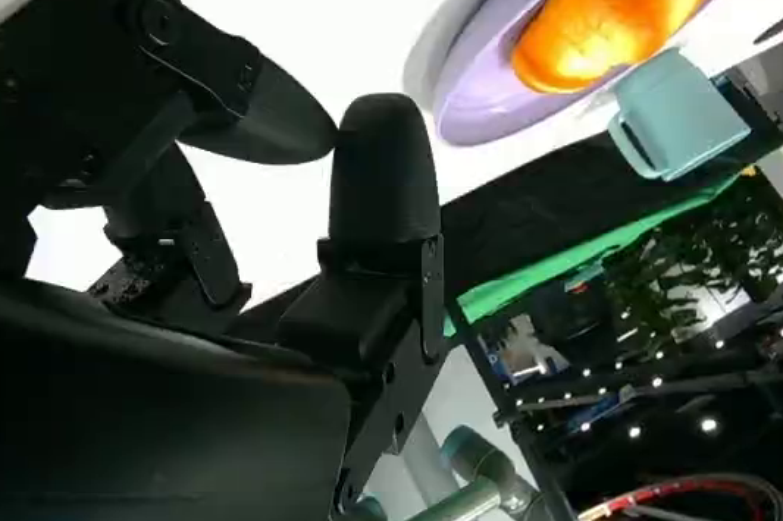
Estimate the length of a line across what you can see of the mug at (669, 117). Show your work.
True size ≈ 9.3 cm
Edge pixels: (620, 152), (715, 85)
Size in the image = √((715 - 620)² + (152 - 85)²) = 116 px
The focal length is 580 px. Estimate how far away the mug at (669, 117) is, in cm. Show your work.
Depth = focal length × true size / size in the image = 580 × 9.3 / 116 = 46.5 cm
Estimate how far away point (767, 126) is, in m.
1.022
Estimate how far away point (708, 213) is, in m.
3.785
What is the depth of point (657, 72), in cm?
48.8
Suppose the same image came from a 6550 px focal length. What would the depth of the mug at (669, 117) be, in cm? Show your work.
Depth = focal length × true size / size in the image = 6550 × 9.3 / 116 = 525.1 cm
